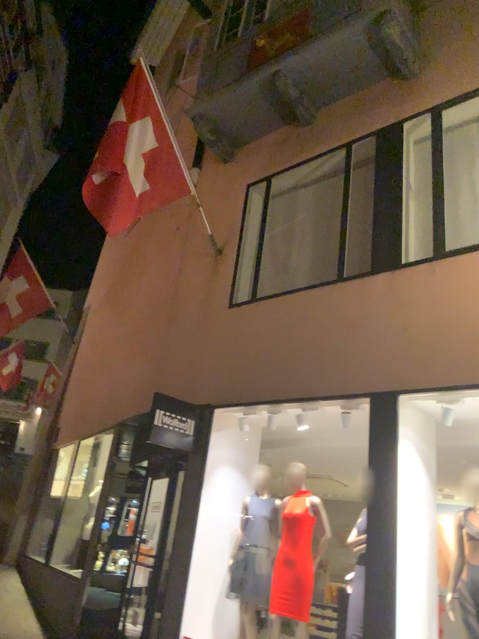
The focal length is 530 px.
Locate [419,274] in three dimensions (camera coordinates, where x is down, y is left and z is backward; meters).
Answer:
(-0.31, -1.48, -4.35)

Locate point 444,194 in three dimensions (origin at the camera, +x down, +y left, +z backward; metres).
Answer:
(-1.00, -1.73, -4.48)

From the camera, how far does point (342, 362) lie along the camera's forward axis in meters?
4.48

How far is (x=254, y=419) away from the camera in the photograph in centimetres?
497

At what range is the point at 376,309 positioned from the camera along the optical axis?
4.45m

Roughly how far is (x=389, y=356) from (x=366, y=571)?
5.14 feet

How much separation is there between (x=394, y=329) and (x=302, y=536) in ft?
6.08

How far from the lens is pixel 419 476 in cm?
404

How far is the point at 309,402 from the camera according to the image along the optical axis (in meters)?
4.57

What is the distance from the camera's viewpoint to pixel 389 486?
152 inches

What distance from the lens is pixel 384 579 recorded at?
358 centimetres

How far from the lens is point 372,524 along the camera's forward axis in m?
3.77

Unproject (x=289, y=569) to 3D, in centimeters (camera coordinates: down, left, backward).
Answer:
(209, -41, -434)

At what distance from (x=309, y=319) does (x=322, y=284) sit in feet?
1.24

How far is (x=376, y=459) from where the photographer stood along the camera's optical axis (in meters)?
3.97
